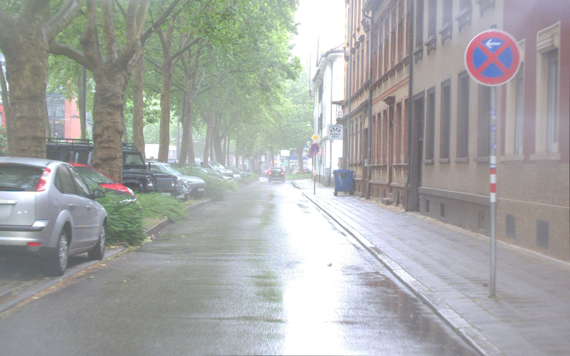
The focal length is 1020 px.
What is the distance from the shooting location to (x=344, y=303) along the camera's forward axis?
10784mm

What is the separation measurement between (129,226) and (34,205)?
5.97 metres

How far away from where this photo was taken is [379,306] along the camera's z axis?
10749mm

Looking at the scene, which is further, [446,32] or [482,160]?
[446,32]

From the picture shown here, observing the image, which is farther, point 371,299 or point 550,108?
point 550,108

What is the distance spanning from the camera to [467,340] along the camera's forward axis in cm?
865

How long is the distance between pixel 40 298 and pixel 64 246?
184 cm

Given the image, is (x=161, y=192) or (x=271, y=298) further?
(x=161, y=192)

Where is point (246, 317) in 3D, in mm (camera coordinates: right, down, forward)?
(-347, 1352, 9667)

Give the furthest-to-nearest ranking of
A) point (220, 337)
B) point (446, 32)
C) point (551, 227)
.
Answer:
1. point (446, 32)
2. point (551, 227)
3. point (220, 337)

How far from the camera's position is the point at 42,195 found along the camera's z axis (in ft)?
40.6

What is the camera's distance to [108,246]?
15.4 metres

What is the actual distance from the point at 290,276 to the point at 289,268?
76 centimetres

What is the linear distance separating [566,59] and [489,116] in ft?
17.6

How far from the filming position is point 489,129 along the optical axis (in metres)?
20.7

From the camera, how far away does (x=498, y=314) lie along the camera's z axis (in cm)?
1008

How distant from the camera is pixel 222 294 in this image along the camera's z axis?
11.5 m

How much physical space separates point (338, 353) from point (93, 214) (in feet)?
22.5

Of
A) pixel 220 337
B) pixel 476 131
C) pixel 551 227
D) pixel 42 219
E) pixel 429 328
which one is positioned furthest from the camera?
pixel 476 131

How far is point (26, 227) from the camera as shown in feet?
40.2

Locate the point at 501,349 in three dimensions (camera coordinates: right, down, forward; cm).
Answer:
(175, 139, 812)

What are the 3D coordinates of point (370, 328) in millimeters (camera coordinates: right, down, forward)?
(794, 1394, 9264)

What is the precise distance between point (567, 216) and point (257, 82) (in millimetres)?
46390
